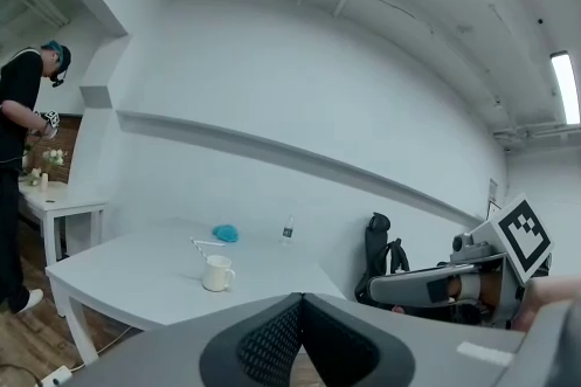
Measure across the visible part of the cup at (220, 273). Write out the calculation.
Actual size ≈ 9.1 cm
Endpoints: (204, 270), (233, 277)
Apparent size = √((233 - 204)² + (277 - 270)²) = 30 px
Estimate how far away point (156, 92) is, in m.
1.004
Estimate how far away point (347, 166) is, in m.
1.485
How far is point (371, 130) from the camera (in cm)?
142.0
